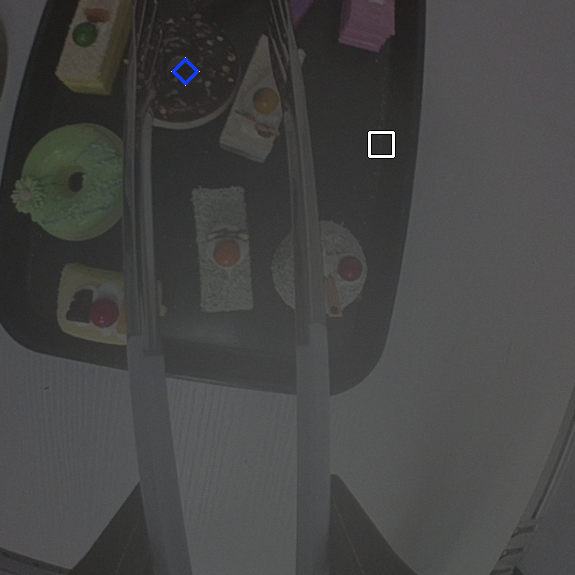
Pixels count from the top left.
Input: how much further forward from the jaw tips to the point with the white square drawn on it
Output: approx. 0.195 metres
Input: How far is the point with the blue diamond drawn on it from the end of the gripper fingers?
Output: approx. 0.210 metres
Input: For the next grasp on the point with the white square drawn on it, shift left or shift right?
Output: right
